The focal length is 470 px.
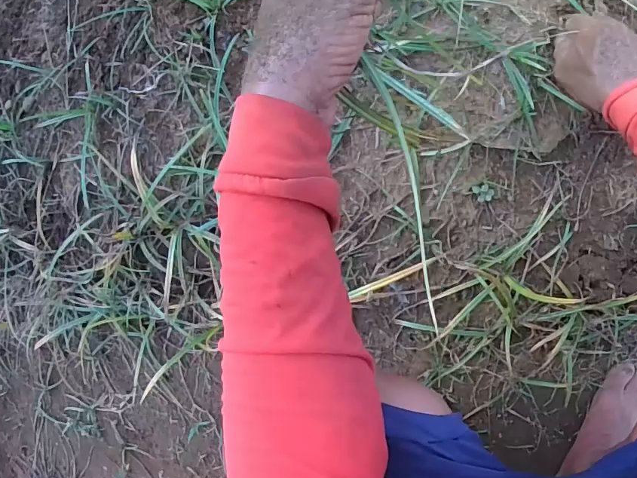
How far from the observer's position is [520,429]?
595mm

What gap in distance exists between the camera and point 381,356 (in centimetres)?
62.2

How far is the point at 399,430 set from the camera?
0.317m

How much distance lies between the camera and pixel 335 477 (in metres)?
0.240

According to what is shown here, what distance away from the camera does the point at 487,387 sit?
1.973 ft

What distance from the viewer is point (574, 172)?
48.5 cm

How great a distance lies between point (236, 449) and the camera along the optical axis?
0.254 m

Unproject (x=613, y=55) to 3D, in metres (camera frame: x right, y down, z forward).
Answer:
(0.238, -0.174, 0.327)

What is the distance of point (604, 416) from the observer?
53.8 cm

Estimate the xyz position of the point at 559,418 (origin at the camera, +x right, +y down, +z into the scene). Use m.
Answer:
(0.347, 0.271, 0.587)

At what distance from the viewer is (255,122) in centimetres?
22.8
